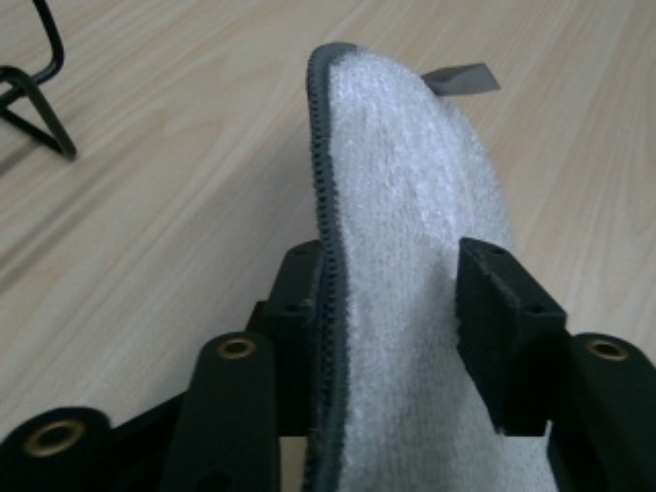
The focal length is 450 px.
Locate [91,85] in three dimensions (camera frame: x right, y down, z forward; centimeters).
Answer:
(-9.7, -6.6, 18.8)

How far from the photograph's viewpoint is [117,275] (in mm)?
153

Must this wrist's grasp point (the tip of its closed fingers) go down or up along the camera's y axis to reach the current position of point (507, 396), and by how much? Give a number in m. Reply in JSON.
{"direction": "down", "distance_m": 0.019}

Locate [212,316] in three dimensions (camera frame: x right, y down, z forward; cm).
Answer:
(-3.8, 2.3, 14.9)

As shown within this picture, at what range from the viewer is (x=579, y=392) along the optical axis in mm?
60

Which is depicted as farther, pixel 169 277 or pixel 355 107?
pixel 169 277

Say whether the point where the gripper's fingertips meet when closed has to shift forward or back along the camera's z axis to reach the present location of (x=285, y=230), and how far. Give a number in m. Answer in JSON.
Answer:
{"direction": "forward", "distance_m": 0.053}

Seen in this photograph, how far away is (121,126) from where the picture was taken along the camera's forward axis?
7.10 inches

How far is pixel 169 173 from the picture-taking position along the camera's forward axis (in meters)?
0.172

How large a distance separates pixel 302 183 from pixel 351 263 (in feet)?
0.279

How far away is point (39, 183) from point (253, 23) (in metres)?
0.117

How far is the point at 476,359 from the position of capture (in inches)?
3.54

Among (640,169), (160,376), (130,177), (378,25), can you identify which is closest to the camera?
(160,376)

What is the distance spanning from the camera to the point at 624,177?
190 mm

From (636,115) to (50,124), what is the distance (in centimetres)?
24.9

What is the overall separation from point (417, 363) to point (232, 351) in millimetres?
43

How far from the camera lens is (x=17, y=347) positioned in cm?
14.0

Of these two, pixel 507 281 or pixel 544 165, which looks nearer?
pixel 507 281

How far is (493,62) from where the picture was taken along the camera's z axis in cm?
21.6

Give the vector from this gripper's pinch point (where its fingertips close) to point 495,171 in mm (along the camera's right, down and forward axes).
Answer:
(54, -39, 71)

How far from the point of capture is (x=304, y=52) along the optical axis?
207 mm

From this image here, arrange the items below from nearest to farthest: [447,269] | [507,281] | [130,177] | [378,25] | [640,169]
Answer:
[507,281], [447,269], [130,177], [640,169], [378,25]

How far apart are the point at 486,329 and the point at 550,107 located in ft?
0.537

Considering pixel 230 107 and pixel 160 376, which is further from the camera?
pixel 230 107

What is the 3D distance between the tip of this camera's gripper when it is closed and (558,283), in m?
0.088

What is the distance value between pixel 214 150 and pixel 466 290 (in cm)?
12.0

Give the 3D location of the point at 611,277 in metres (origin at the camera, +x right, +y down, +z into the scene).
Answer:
(0.111, 0.013, 0.167)
